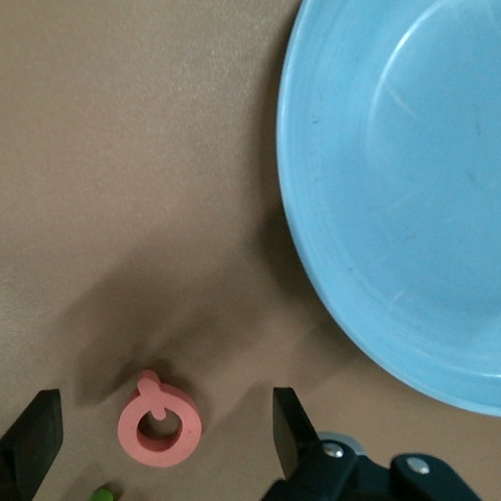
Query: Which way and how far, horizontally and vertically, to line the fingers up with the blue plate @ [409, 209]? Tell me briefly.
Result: The move is 9.2 centimetres to the right and 7.7 centimetres up.
